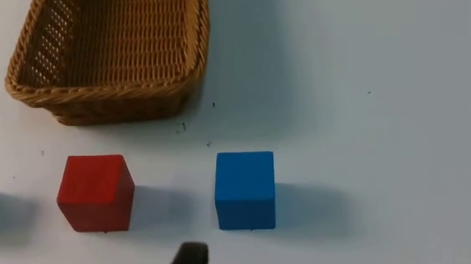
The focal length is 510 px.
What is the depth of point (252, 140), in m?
0.51
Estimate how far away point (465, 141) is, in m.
0.49
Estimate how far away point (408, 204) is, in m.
0.45
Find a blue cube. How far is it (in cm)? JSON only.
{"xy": [246, 189], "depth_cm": 41.6}
